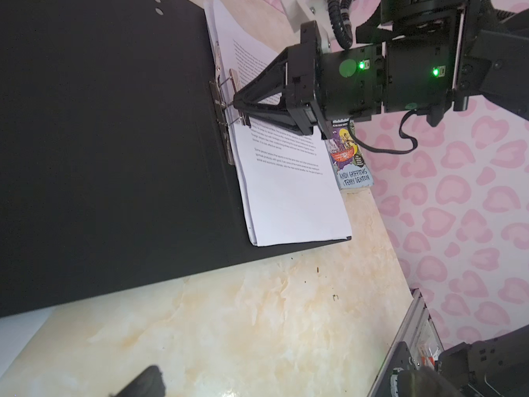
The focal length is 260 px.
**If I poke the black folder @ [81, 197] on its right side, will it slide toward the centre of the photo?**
No

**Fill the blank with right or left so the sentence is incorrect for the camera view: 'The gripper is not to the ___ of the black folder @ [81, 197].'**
Right

